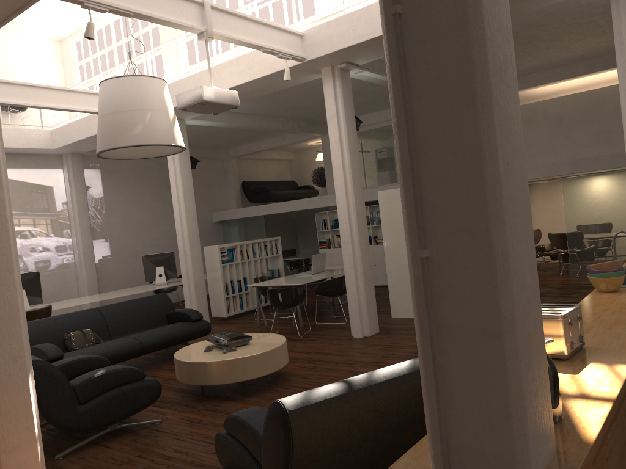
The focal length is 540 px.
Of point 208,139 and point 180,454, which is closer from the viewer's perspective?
point 180,454

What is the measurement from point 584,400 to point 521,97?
1594 cm

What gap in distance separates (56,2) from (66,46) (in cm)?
277

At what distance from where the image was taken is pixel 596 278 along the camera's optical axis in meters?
5.53

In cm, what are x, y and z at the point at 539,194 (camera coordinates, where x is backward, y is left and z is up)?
(-1772, -740, 131)

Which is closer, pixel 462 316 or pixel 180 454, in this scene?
pixel 462 316

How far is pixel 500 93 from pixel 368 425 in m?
2.47

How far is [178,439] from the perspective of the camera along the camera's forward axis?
5998mm

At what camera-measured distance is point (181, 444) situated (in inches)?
231

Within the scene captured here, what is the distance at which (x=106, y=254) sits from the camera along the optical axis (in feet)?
54.9

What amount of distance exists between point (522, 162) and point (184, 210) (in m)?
11.3

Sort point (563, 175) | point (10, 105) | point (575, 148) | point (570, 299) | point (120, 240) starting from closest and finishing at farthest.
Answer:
point (10, 105)
point (570, 299)
point (563, 175)
point (575, 148)
point (120, 240)

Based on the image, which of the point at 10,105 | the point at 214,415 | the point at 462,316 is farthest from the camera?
the point at 10,105

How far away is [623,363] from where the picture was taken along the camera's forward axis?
10.8ft

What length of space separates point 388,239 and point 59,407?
7.28m

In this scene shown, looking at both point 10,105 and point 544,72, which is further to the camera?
point 544,72

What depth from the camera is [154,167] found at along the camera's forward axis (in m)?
18.4

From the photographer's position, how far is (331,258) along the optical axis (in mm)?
17599

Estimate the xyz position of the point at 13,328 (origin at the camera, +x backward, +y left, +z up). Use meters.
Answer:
(-5.11, 2.82, -0.88)

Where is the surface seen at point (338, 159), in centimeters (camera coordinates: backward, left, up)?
(-991, -47, 137)

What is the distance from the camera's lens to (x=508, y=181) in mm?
2034

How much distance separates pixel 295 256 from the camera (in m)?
20.8

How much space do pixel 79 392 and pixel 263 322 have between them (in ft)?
22.9
